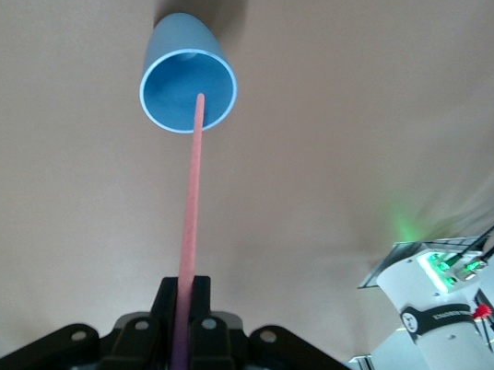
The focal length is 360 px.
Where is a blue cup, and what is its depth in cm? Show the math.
Position in the image: (186, 65)
Opposite edges: (181, 133), (199, 20)
Size in the image = sqrt((199 - 181)^2 + (133 - 20)^2) = 114 px
Physical size ≈ 10.2 cm
Depth = focal length * physical size / size in the image = 360 * 10.2 / 114 = 32.2 cm
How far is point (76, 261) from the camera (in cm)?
59.8
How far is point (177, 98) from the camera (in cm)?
33.0
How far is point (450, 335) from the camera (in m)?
0.65
